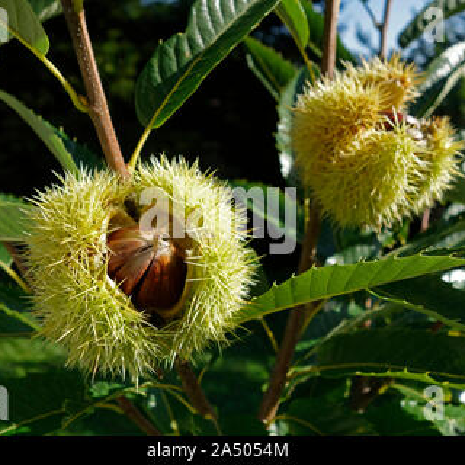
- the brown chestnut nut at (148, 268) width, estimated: 0.025 metres
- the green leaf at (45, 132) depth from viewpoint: 0.351 metres
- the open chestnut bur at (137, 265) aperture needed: 0.072 metres
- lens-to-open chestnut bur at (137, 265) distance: 0.304 metres
